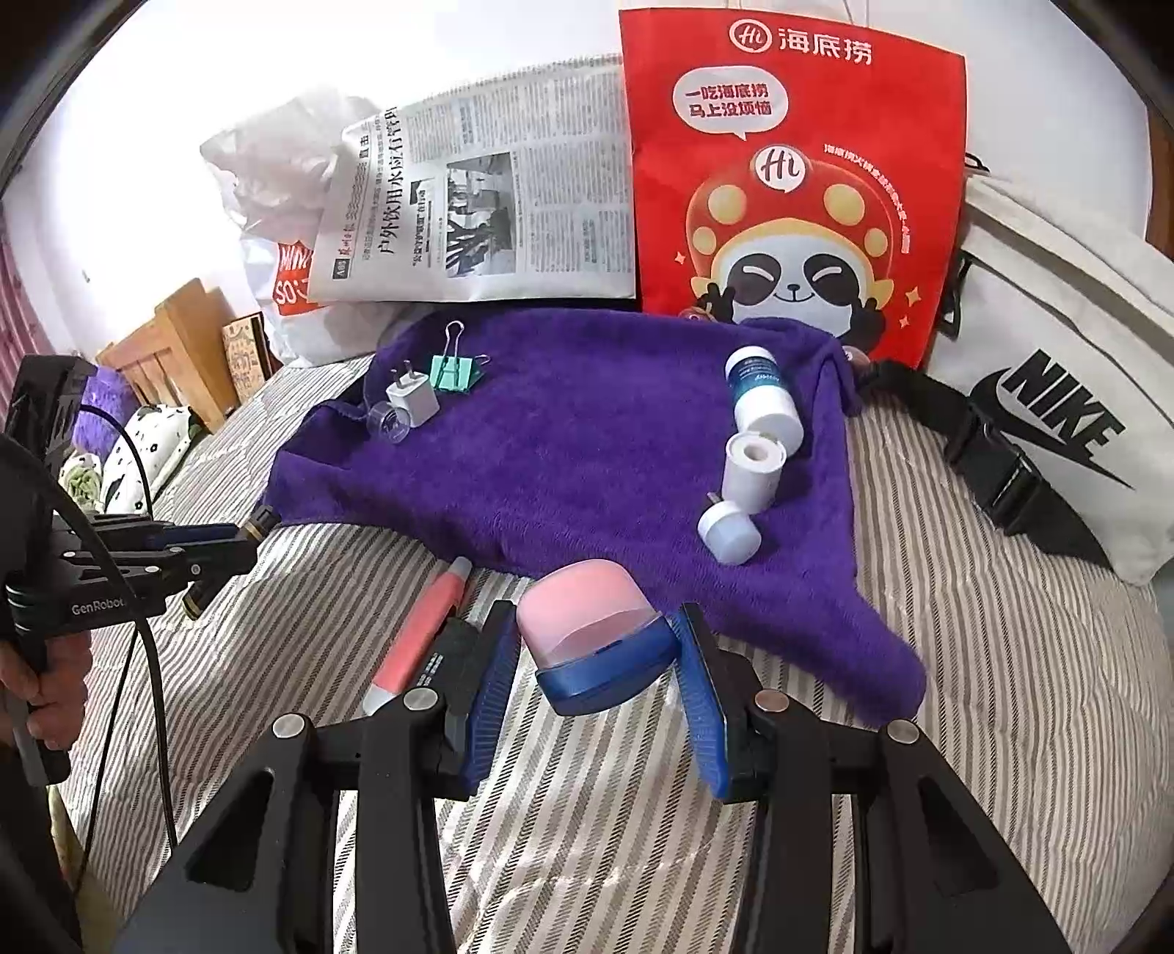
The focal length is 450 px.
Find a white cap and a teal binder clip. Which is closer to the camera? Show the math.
White cap: pixel (727, 531), depth ~ 18.7 cm
Teal binder clip: pixel (450, 372), depth ~ 32.1 cm
Comparison: 18.7 < 32.1
Closer: white cap
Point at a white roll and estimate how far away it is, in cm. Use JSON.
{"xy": [756, 459], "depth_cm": 21.2}
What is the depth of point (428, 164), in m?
0.278
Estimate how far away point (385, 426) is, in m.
0.280
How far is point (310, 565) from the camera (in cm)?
22.7
